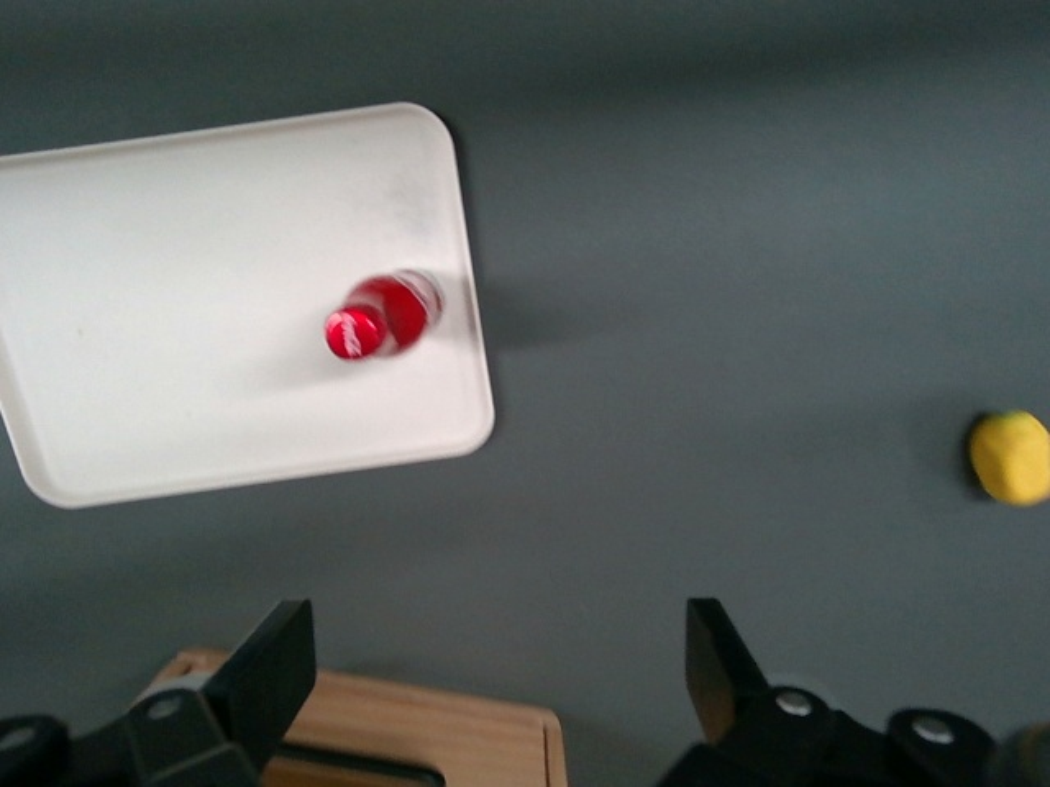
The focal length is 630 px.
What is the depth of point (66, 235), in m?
0.46
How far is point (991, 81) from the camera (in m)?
0.47
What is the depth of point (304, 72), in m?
0.45
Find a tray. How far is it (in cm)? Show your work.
Location: (166, 295)
Endpoints: (209, 130), (257, 483)
Apparent span = √((257 − 209)² + (483 − 130)²) = 356 px
Actual span ≈ 27.0 cm
Depth = focal length × actual span ÷ apparent span = 630 × 27.0 ÷ 356 = 47.8 cm
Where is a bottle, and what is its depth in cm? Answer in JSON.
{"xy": [379, 317], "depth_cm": 32.4}
